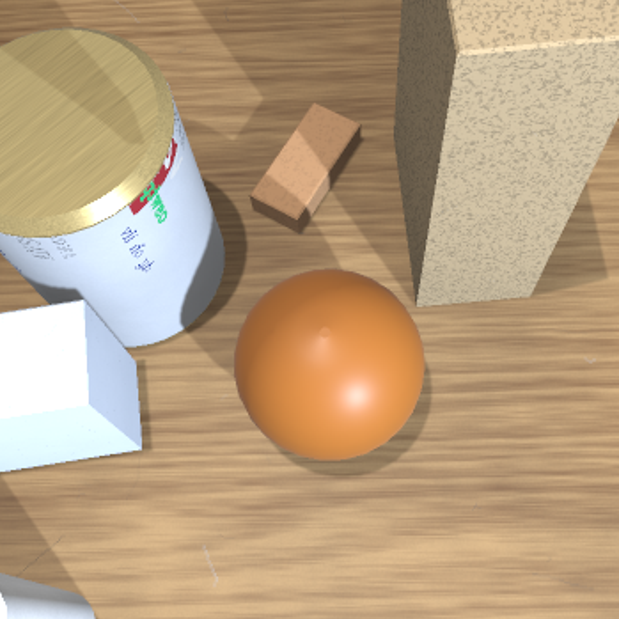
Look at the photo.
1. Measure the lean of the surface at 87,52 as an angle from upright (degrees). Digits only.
90
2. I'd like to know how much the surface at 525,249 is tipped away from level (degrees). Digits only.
90
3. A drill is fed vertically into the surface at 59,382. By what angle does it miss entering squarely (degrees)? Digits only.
0
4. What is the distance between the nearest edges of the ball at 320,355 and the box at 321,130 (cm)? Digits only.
4
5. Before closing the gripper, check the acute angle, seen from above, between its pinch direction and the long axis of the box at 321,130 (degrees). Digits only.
62
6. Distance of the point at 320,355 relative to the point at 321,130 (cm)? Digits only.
13
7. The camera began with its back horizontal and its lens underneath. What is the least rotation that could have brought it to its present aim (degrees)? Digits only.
21
